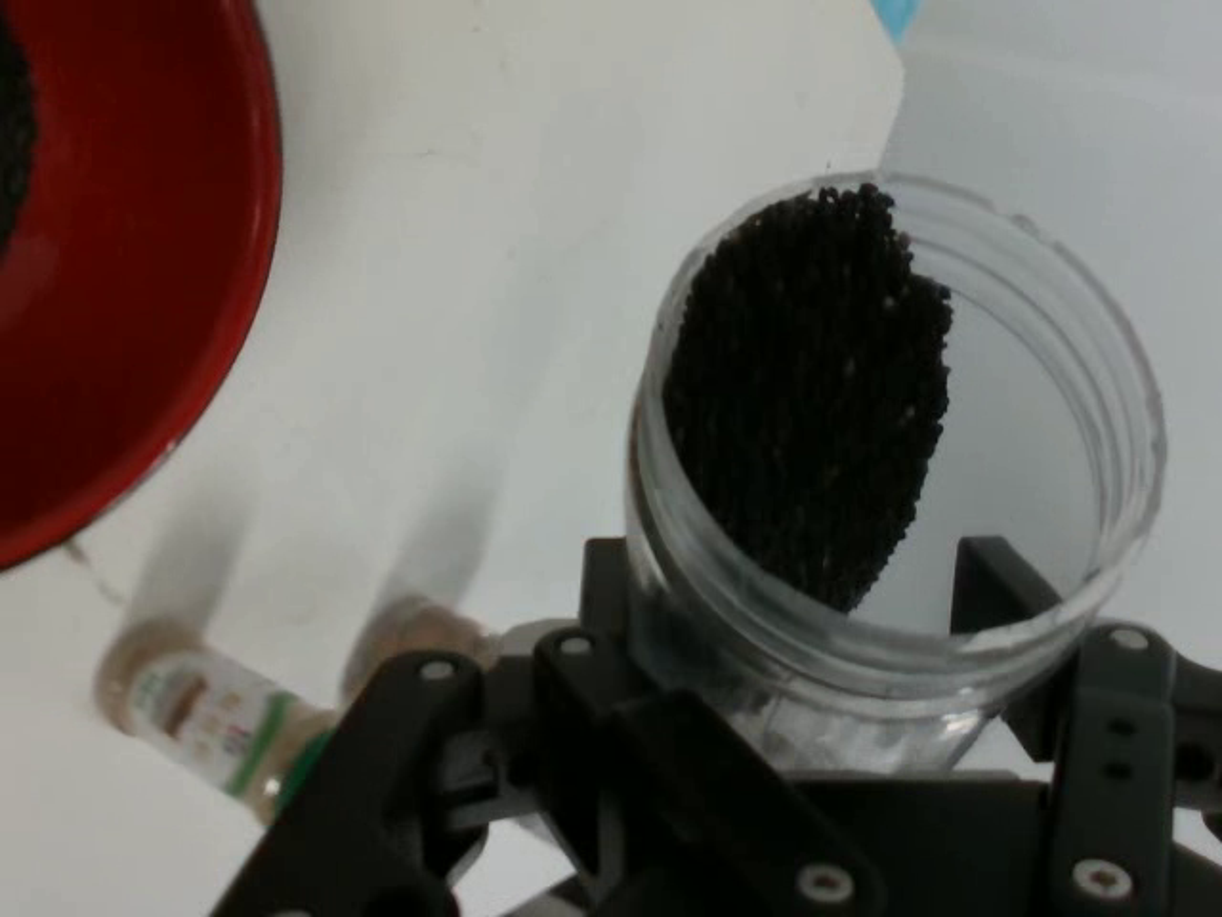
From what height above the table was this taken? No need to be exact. Around 27 centimetres.
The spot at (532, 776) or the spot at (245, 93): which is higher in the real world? The spot at (532, 776).
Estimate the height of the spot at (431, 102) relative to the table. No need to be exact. Around 0 centimetres.
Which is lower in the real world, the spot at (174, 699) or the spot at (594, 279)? The spot at (594, 279).
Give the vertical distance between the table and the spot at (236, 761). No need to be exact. Around 6 centimetres.
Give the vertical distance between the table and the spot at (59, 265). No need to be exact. Around 2 centimetres.
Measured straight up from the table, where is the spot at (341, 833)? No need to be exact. Around 21 centimetres.
